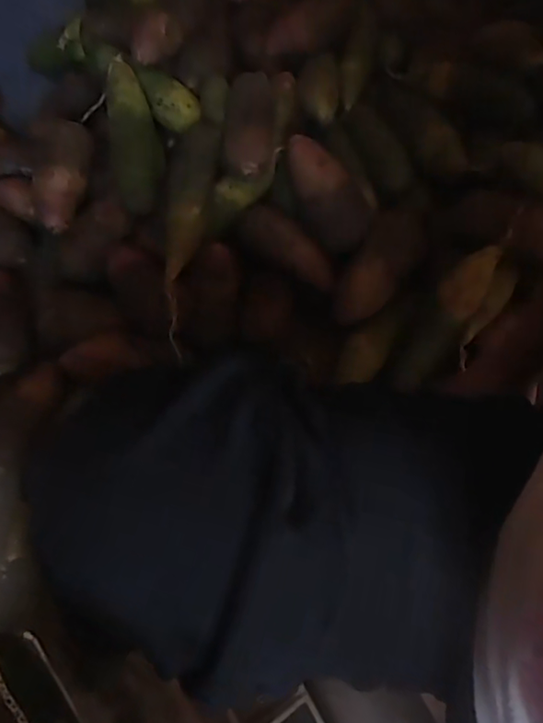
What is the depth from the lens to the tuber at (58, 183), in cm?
73.2
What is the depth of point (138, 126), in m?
0.703
